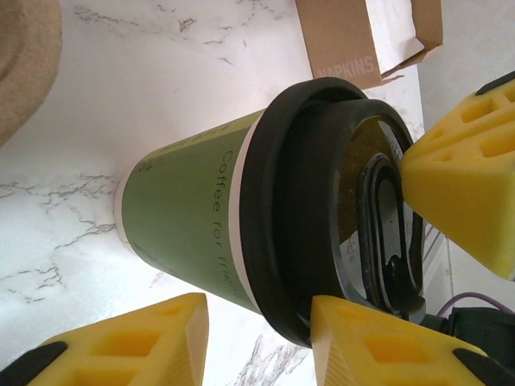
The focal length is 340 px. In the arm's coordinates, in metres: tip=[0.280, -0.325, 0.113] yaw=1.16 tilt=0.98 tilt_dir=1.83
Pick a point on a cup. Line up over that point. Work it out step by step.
Cup: pixel (190, 207)
Where the gripper would land: (261, 311)
Offset right in the image ≈ -0.007 m
Offset up in the image ≈ 0.029 m
Image right, in the arm's axes = (cos(yaw), sin(yaw)) = (cos(1.16), sin(1.16)) = (0.399, 0.917)
Image up, in the arm's axes = (-sin(yaw), cos(yaw)) = (-0.917, 0.399)
Move = offset right × image right + offset up × image up = -0.007 × (0.399, 0.917) + 0.029 × (-0.917, 0.399) = (-0.029, 0.005) m
New position = tip + move = (0.280, -0.325) + (-0.029, 0.005) = (0.251, -0.320) m
Length of the move = √((-0.029)² + 0.005²) = 0.029 m
Lined up already (within 0.02 m)? 0.029 ≥ 0.02, so no
